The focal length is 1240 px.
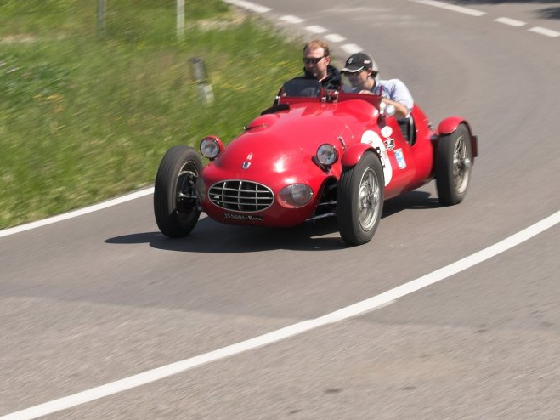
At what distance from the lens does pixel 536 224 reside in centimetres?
1020

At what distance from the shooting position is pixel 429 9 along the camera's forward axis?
90.7 feet

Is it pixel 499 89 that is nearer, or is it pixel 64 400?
pixel 64 400

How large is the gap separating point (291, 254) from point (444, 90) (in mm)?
9311

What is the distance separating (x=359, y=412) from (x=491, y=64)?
15.2 metres

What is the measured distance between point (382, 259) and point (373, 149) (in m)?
1.09

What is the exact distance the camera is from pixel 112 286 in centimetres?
862

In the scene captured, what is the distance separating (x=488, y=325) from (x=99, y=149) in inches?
258

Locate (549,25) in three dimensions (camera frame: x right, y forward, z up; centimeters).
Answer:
(532, 2454, 365)

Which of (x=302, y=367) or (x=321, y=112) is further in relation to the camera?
(x=321, y=112)

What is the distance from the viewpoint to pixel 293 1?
29.5 meters

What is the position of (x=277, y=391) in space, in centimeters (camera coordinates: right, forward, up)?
(-1, 635, -92)

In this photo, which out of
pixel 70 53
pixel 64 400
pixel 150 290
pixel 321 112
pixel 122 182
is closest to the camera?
pixel 64 400

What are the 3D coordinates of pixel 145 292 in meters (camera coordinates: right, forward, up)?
(-0.91, 8.41, -0.56)

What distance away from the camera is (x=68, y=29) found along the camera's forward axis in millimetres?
22836

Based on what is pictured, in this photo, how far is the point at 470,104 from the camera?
55.4ft

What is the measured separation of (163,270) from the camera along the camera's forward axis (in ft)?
29.7

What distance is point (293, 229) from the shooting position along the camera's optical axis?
10.3 meters

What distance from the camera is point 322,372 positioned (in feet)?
21.7

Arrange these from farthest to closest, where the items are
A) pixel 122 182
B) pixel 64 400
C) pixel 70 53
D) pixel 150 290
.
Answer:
pixel 70 53 → pixel 122 182 → pixel 150 290 → pixel 64 400

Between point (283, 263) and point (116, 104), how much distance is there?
602 centimetres

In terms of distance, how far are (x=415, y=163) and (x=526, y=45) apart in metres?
12.3

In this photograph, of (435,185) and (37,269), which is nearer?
(37,269)
